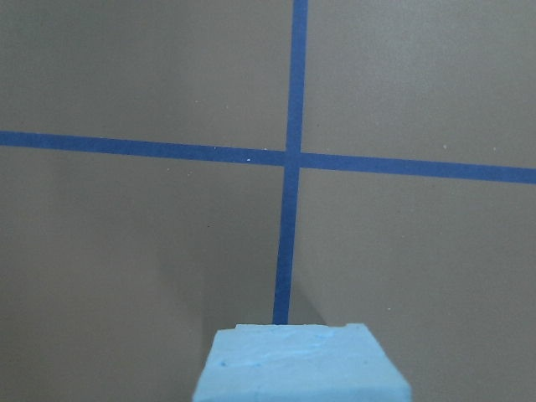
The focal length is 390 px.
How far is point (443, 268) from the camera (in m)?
0.249
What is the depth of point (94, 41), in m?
0.260
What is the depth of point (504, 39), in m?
0.257
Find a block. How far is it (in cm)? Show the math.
Position in the image: (263, 363)
Edge pixels: (206, 363), (391, 363)
Size in the image = 391 - 206 = 185 px
Physical size ≈ 7.3 cm
Distance from the camera = focal length · physical size / size in the image = 390 · 7.3 / 185 = 15.4 cm
